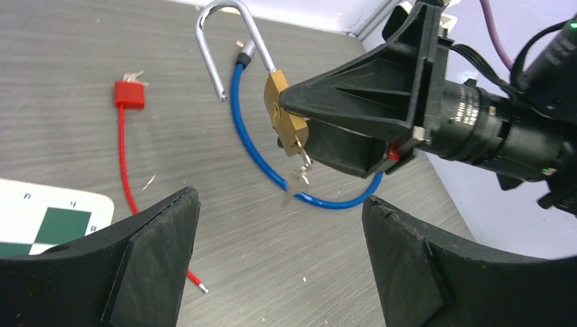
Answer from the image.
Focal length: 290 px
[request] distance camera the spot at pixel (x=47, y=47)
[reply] Maybe 359mm.
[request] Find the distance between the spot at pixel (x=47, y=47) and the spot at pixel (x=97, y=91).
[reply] Looks like 77mm.
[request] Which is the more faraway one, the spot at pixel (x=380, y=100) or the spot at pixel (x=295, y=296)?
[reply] Probably the spot at pixel (x=295, y=296).
